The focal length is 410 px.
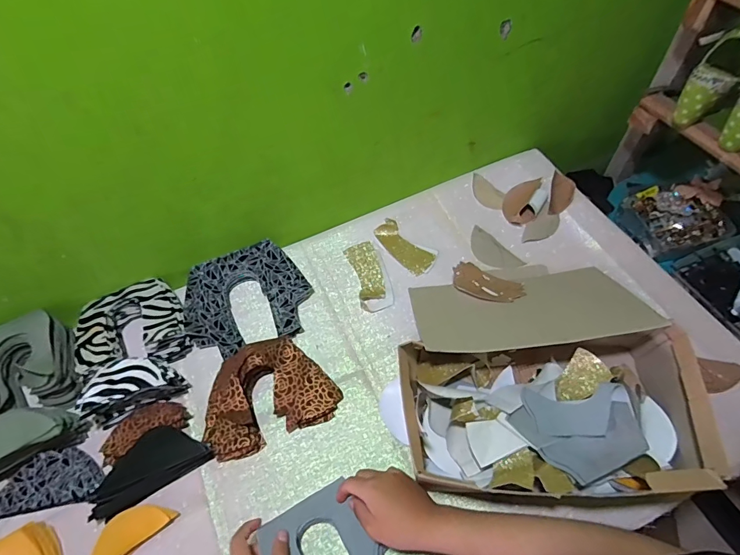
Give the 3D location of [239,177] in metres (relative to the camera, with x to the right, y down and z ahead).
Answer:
(-0.197, -0.150, 0.622)

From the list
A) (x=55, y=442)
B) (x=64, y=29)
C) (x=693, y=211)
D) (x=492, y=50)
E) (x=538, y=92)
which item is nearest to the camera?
(x=64, y=29)

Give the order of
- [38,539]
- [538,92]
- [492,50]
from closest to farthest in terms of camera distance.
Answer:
[38,539], [492,50], [538,92]

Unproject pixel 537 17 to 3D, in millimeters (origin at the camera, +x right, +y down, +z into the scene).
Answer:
(261, -403, 641)

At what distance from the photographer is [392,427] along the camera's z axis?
0.569 meters

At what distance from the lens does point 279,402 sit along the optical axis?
1.925ft

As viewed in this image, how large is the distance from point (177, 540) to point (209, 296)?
0.343 meters

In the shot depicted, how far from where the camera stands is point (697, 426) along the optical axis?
47.5 centimetres

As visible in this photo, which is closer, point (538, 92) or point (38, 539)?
point (38, 539)

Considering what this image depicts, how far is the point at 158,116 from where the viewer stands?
0.507 meters

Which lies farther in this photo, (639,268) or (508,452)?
(639,268)

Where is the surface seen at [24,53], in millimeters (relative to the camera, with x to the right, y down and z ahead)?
(-339, -220, 406)

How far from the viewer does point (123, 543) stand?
518 millimetres

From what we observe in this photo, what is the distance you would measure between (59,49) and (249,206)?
1.016ft

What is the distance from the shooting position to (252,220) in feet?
2.317

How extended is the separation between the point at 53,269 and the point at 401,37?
0.600 meters

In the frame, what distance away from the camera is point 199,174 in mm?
596

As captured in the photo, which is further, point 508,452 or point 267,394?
point 267,394

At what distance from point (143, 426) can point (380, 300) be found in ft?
1.295

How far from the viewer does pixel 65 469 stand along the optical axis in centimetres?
55.7

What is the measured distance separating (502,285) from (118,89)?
0.580m

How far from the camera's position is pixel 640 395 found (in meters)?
0.560

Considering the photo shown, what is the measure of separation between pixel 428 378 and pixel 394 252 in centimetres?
25.2
